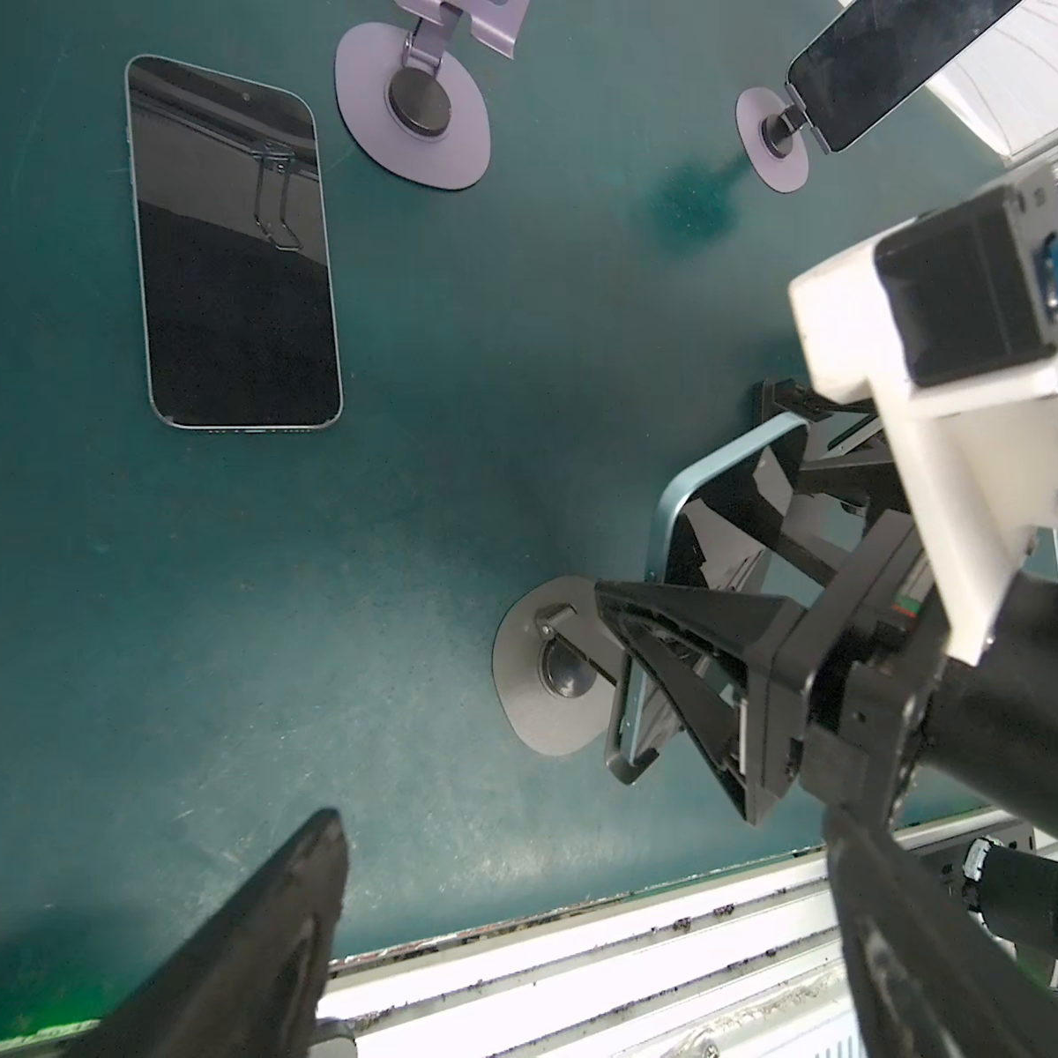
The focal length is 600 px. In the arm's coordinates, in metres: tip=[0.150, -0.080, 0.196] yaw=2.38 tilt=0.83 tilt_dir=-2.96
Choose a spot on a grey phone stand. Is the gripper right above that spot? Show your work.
Grey phone stand: at (526, 677)
Spot straight below the gripper: (329, 708)
Offset right in the picture ~ 0.094 m
Offset up in the picture ~ 0.008 m
Picture right, in the arm's axes = (cos(yaw), sin(yaw)) = (cos(2.38), sin(2.38)) = (-0.724, 0.690)
Picture up, in the arm's axes = (-sin(yaw), cos(yaw)) = (-0.690, -0.724)
Move = offset right * picture right + offset up * picture up = 0.094 * (-0.724, 0.690) + 0.008 * (-0.690, -0.724) = (-0.074, 0.059) m
Goal = tip + move = (0.150, -0.080) + (-0.074, 0.059) = (0.076, -0.021) m
Distance to move = sqrt((-0.074)**2 + 0.059**2) = 0.095 m
Lined up (within 0.02 m)? 0.095 >= 0.02, so no
